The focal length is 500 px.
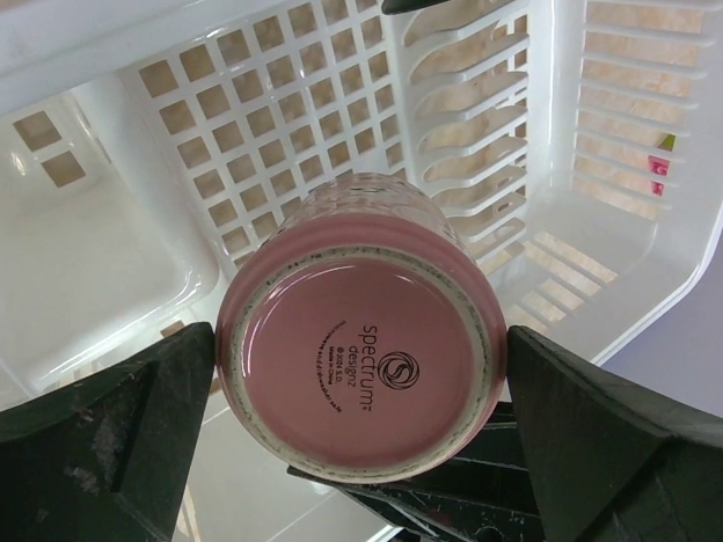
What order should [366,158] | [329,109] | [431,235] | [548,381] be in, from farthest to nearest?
[366,158] → [329,109] → [431,235] → [548,381]

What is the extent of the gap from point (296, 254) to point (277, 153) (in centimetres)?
17.2

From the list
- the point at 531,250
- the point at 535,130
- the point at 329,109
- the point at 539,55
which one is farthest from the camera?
the point at 531,250

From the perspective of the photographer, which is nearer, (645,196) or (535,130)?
(645,196)

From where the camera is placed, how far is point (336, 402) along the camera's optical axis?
144 mm

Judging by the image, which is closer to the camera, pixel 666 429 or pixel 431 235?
pixel 666 429

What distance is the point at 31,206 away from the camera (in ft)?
0.761

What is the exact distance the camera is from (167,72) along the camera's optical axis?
0.237 meters

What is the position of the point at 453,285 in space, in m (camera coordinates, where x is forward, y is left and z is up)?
(0.133, -0.024, -0.004)

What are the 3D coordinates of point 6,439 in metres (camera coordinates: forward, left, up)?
(0.065, 0.047, -0.022)

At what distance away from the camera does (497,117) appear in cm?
37.7

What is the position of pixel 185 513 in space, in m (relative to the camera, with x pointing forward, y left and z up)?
(0.288, 0.102, -0.141)

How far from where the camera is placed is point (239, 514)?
29.8cm

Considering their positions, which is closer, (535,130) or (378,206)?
(378,206)

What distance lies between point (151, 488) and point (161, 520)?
0.011 m

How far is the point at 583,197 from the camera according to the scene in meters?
0.410

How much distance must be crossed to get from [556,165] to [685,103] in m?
0.116

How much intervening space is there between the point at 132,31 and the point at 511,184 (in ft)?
1.188

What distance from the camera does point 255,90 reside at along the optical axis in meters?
0.264

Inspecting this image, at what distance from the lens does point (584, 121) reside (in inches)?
14.83

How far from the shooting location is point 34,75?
0.337 feet

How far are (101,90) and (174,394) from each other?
0.091 meters

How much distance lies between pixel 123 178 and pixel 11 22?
0.066 meters
